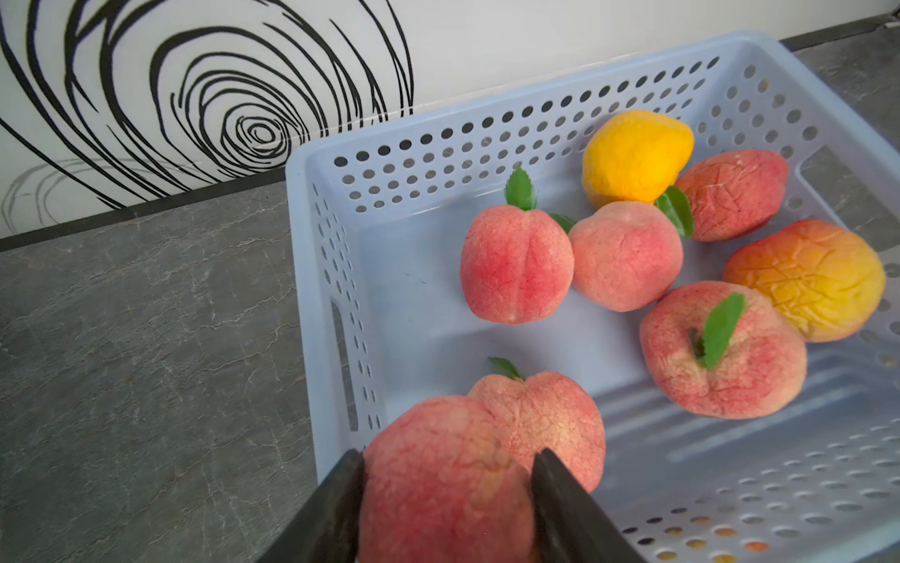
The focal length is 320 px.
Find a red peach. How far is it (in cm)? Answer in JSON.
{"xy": [448, 507], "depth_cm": 7.6}
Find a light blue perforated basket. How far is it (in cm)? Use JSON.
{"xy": [779, 487], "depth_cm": 16.3}
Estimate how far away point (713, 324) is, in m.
0.151
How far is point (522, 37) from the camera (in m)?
0.296
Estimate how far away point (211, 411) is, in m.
0.220
